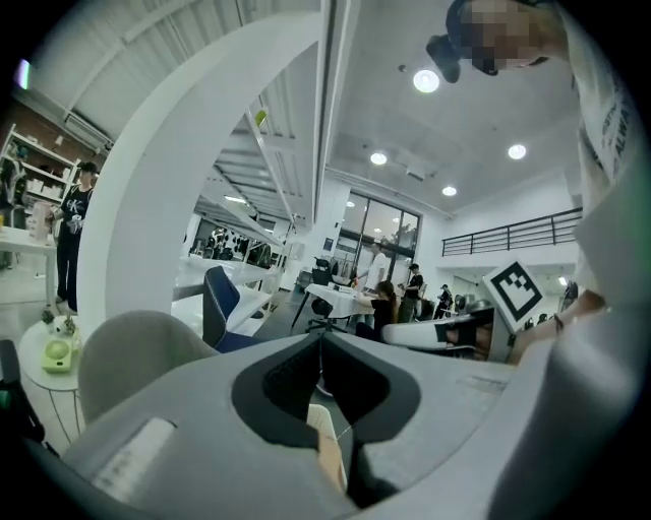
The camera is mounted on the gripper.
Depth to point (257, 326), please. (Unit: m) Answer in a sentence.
The distance between the lens and point (257, 326) is 2.08 m.

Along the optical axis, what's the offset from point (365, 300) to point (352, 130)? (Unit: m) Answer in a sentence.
Point (352, 130) is farther from the camera than point (365, 300) by 2.09 m.

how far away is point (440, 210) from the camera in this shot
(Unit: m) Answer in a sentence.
The camera sees point (440, 210) at a depth of 5.78 m.

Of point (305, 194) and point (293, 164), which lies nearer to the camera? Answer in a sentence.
Of point (293, 164) and point (305, 194), the one nearer the lens is point (293, 164).

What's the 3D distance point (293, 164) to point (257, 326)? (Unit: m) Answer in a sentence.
The actual distance between point (293, 164) and point (257, 326) is close to 2.73 m.

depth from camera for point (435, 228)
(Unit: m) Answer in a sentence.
Point (435, 228) has a depth from the camera of 5.96 m.

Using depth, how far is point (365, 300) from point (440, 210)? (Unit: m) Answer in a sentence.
The vector from point (365, 300) to point (440, 210) has a length of 6.82 m.

